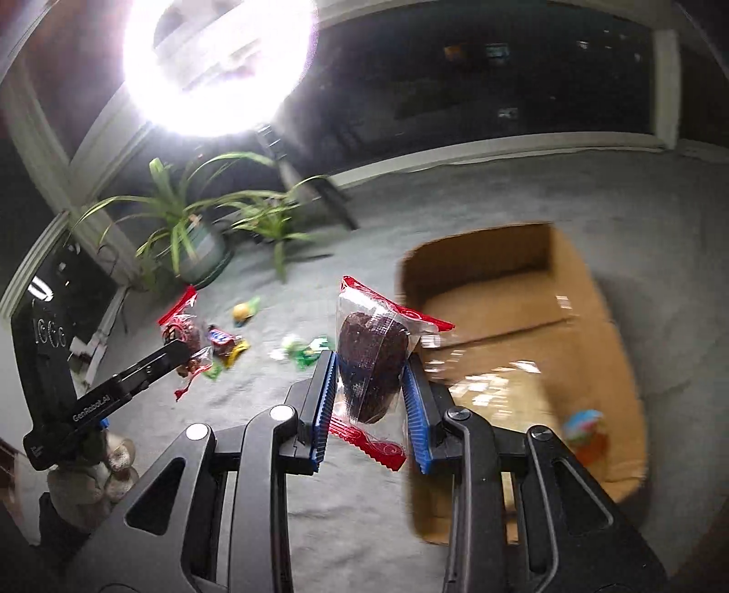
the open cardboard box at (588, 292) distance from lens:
0.188 meters
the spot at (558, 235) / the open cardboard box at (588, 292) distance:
0.068 meters
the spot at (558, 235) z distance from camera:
0.226 meters
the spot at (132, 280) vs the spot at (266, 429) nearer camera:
the spot at (266, 429)
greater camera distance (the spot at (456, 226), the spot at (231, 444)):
the spot at (456, 226)
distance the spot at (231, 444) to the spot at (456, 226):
0.366 meters
